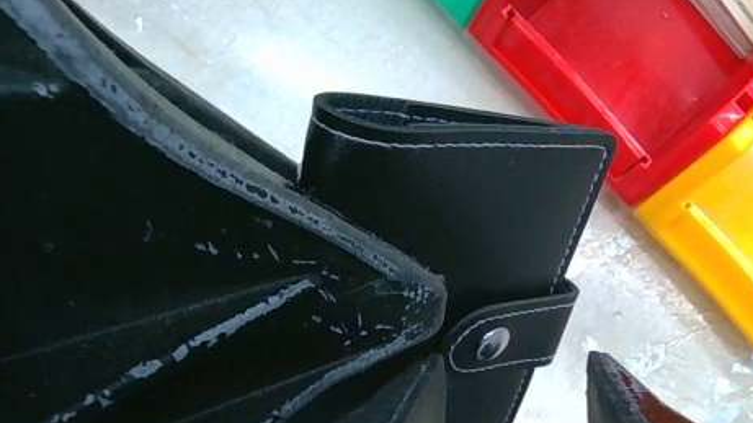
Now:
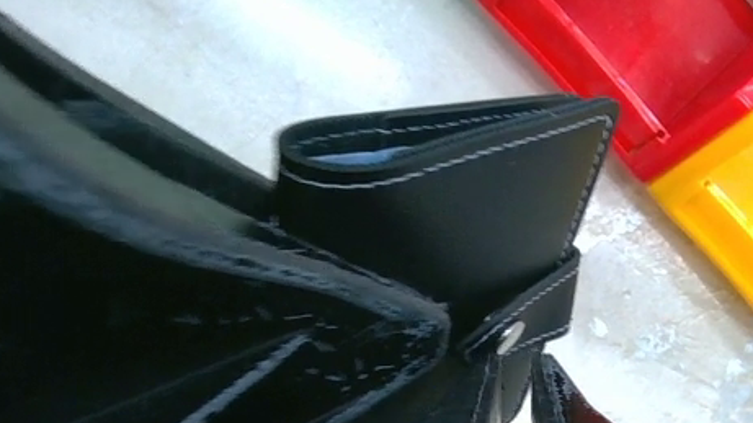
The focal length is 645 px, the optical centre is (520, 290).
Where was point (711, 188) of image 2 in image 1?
[692, 210]
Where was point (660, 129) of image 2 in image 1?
[644, 156]
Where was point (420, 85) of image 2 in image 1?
hidden
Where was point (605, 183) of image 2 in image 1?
[597, 210]
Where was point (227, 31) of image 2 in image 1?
[250, 70]
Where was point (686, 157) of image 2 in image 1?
[668, 181]
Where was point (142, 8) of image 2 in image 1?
[174, 50]
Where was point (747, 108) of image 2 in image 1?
[721, 134]
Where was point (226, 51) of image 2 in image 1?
[247, 87]
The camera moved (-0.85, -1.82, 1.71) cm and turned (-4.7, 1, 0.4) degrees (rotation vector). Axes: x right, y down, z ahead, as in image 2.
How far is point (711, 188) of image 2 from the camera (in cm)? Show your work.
Match in image 1: (692, 210)
Lens distortion: small
With the camera's turn undone = (692, 210) rotated by (4.7, -1, -0.4) degrees = (682, 155)
Parallax in y = 155 - 188 = -33 px
Pixels from centre = 155 - 290 = -135 px
Depth = (focal length * move down - pixels from centre * move ahead) / parallax = (645 * (-1.82) - (-135) * 1.71) / (-33) = (-1173.9 - (-230.85)) / (-33) = -943.05 / (-33) = 28.6 cm
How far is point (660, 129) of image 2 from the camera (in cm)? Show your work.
Match in image 1: (644, 156)
Lens distortion: small
With the camera's turn undone = (644, 156) rotated by (4.7, -1, -0.4) degrees = (634, 99)
Parallax in y = 99 - 129 = -30 px
Pixels from centre = 99 - 290 = -191 px
Depth = (focal length * move down - pixels from centre * move ahead) / parallax = (645 * (-1.82) - (-191) * 1.71) / (-30) = (-1173.9 - (-326.61)) / (-30) = -847.29 / (-30) = 28.2 cm
